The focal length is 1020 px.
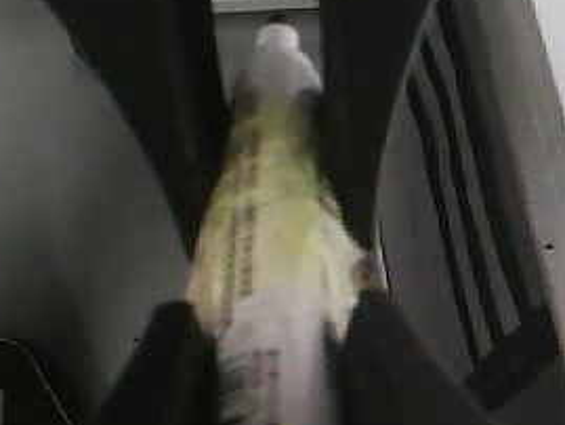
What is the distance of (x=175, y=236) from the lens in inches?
48.13

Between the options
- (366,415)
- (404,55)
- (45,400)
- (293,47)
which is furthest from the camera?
(45,400)

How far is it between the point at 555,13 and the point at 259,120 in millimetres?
220

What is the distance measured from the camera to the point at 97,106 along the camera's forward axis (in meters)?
1.279

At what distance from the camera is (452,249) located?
1.792 feet

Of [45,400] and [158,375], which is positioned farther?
[45,400]

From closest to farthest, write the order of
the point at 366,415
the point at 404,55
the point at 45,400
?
1. the point at 366,415
2. the point at 404,55
3. the point at 45,400

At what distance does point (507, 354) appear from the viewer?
491mm

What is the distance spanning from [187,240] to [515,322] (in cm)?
34.9

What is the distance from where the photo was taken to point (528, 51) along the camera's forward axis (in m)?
0.337

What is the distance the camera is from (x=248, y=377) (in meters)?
0.103

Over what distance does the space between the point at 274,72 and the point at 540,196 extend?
7.45 inches

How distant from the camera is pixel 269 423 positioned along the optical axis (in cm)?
9.7

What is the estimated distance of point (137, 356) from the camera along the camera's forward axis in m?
0.100

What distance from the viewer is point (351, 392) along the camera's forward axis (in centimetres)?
9.8

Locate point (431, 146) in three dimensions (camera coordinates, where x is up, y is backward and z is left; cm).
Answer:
(3.6, -56.5, -8.2)

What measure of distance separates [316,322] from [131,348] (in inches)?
42.51

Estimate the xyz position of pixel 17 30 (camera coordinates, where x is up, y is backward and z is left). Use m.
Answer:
(0.233, -1.307, 0.341)

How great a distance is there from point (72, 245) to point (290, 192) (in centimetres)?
111.2

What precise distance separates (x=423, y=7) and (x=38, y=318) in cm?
110.6

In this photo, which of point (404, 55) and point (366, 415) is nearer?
point (366, 415)

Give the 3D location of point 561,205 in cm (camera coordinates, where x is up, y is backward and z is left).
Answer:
(0.2, -31.7, -8.5)

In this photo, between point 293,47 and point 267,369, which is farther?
point 293,47
